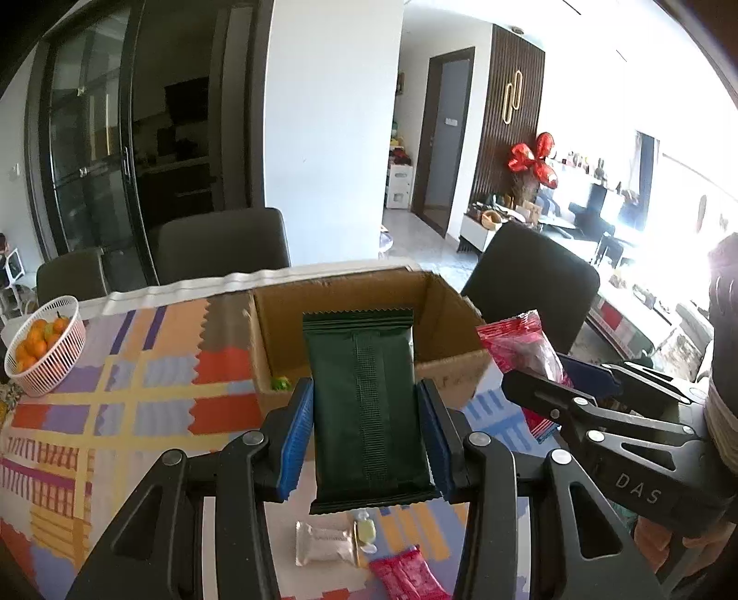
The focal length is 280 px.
<question>By how much does the camera's distance to the point at x=347, y=132 exceed its distance to the point at x=508, y=369?</question>
<answer>The gap is 98.5 cm.</answer>
<question>The point at x=306, y=519 — depth?</question>
<answer>It's roughly 24.0 cm from the lens.</answer>
<question>Between the point at x=587, y=183 and the point at x=227, y=152, which is at greater depth?</question>
<answer>The point at x=587, y=183 lies farther out.</answer>
<question>What's the range from the camera to the point at x=473, y=129?</question>
<answer>It's about 201.3 cm away.</answer>
<question>What's the camera depth reading for the point at x=404, y=277?</question>
<answer>The depth is 35.4 cm.</answer>
